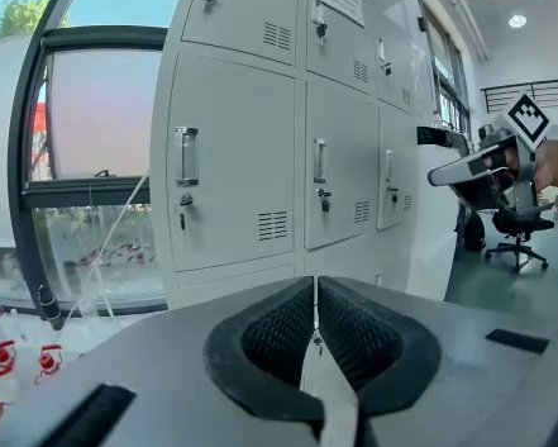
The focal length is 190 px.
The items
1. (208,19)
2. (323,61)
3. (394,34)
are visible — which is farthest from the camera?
(394,34)

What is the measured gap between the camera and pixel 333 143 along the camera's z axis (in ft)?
1.51

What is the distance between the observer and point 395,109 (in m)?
0.55

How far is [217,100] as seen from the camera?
0.33 metres

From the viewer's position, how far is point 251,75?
0.34 metres

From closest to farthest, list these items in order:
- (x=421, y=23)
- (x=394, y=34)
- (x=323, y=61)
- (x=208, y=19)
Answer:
(x=208, y=19), (x=323, y=61), (x=394, y=34), (x=421, y=23)

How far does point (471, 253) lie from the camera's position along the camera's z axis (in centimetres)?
152.7

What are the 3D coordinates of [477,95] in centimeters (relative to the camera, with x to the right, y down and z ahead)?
(504.1, -308.2, 254.9)

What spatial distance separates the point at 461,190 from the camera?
206 millimetres

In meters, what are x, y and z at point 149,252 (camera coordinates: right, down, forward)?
(-1.067, 0.270, 1.504)

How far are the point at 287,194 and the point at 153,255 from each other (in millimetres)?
1557

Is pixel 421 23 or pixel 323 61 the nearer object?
pixel 323 61

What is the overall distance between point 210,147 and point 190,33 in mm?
248

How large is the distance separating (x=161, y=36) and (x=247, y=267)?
4.282 ft

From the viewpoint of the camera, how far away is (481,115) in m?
2.68

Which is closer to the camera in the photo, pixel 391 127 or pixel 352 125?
pixel 352 125

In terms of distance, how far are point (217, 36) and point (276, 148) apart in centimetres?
28.3

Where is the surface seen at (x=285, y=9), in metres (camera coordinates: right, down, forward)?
(-0.011, -0.541, 0.307)

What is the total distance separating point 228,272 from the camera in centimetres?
42.6

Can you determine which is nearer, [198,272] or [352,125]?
[198,272]

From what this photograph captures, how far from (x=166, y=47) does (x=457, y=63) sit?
5.97m

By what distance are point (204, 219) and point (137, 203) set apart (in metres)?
0.82

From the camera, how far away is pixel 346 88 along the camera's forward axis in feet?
1.44
